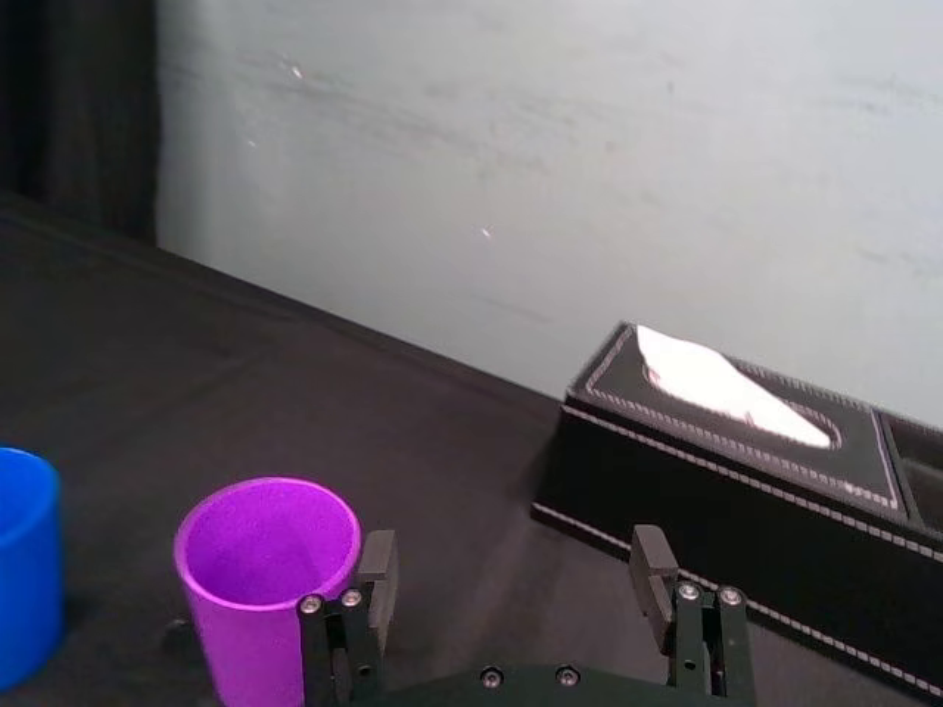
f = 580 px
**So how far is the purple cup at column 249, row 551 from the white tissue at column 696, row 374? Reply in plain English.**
They're about 25.7 centimeters apart.

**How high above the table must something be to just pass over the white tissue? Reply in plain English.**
It reaches 11.1 centimeters.

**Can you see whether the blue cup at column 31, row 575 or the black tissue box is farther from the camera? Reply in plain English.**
The black tissue box, it's more distant.

